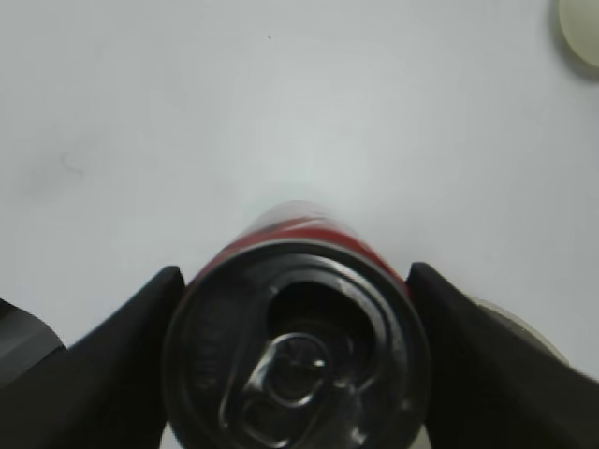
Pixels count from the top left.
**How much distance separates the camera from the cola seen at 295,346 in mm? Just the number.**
89

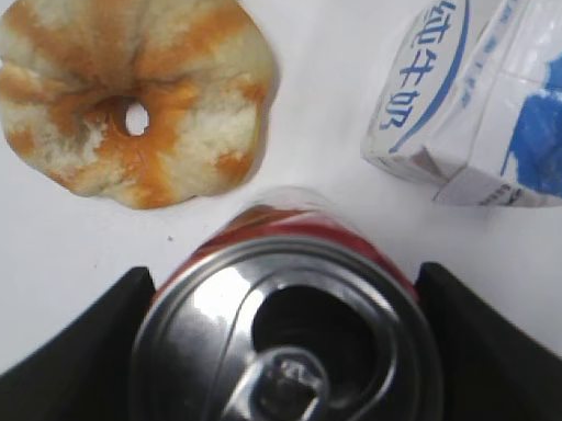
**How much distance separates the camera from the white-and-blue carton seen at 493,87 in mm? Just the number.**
131

